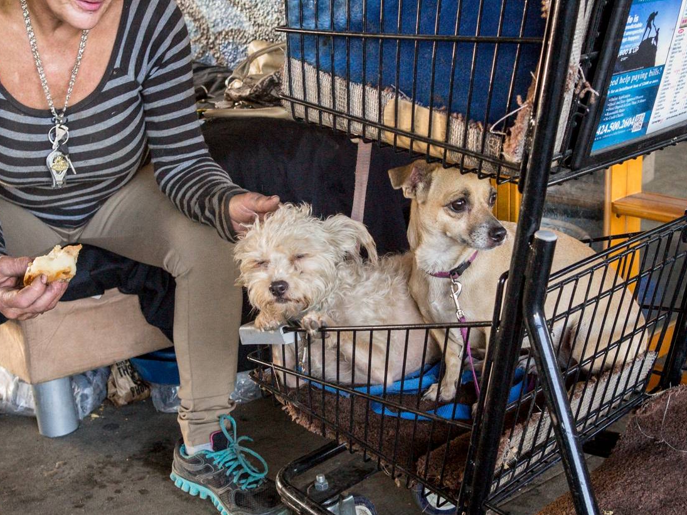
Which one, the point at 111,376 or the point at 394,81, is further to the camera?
the point at 111,376

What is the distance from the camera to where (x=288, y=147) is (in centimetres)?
257

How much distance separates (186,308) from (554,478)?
1.03 meters

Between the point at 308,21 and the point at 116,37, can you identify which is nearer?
the point at 308,21

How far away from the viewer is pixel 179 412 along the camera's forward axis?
2265mm

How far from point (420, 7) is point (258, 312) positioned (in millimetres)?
981

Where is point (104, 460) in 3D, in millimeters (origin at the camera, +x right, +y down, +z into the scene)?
(-650, 553, 2488)

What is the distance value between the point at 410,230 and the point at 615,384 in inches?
25.2

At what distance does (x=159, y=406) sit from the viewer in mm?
2749

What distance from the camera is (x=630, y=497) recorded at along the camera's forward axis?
1.74 meters

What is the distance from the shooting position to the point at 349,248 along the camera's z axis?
196 centimetres

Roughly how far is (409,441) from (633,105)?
85 cm

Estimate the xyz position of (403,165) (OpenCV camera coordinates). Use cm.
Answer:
(17, -26, 252)

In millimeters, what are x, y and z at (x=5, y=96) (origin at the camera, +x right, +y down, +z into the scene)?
(-761, -365, 2028)

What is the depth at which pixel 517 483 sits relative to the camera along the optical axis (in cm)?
156

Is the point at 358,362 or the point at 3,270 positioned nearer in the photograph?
the point at 3,270

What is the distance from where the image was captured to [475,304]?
212 centimetres

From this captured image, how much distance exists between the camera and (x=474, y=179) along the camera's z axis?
1920 mm

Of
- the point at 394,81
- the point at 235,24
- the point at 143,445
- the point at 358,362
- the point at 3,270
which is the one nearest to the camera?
the point at 394,81

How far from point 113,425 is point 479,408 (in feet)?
5.13

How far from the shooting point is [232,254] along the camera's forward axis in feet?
7.13

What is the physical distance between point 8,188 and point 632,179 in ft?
5.95

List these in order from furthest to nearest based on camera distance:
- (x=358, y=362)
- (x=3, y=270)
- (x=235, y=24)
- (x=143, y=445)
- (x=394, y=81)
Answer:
(x=235, y=24) > (x=143, y=445) > (x=358, y=362) > (x=3, y=270) > (x=394, y=81)
